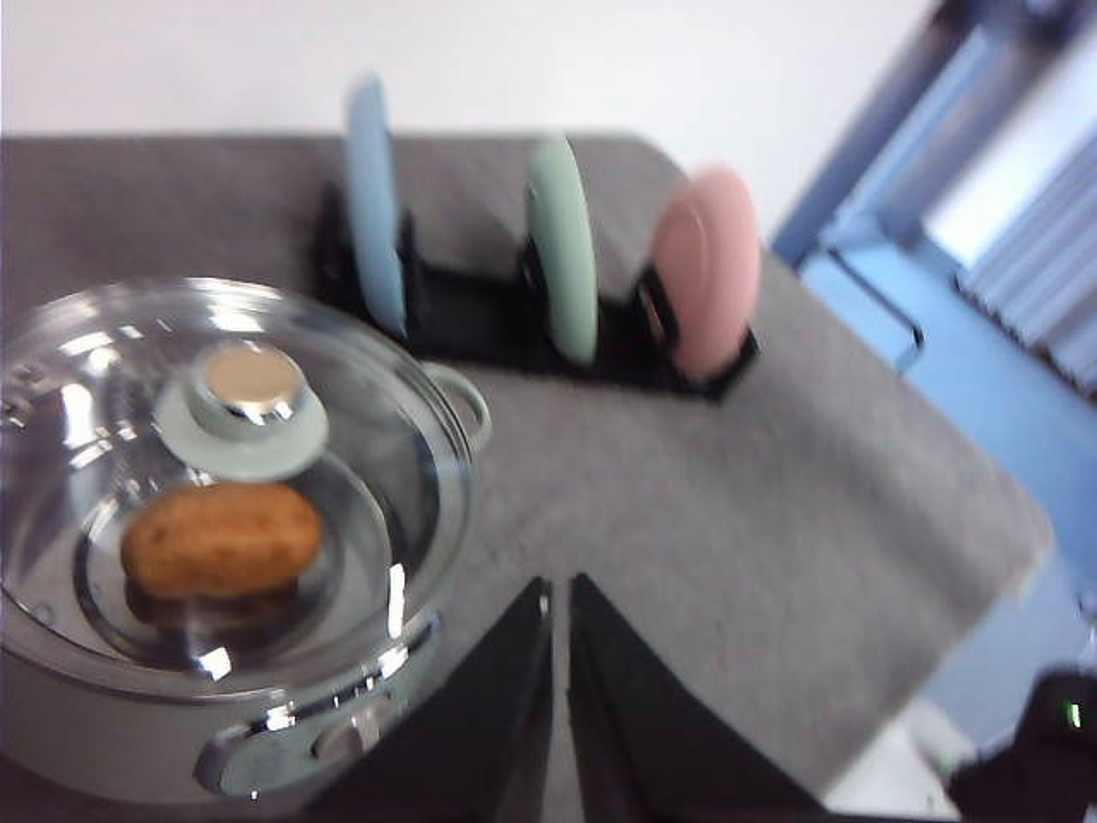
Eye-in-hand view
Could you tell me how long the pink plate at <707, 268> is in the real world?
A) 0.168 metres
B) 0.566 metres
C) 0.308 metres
A)
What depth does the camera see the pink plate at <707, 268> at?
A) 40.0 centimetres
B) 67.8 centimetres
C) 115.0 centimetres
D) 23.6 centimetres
B)
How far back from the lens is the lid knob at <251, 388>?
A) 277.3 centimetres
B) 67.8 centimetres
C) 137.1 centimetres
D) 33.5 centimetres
D)
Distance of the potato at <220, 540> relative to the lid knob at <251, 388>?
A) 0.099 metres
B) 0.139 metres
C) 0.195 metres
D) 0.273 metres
A)
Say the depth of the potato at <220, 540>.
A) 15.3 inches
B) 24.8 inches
A)
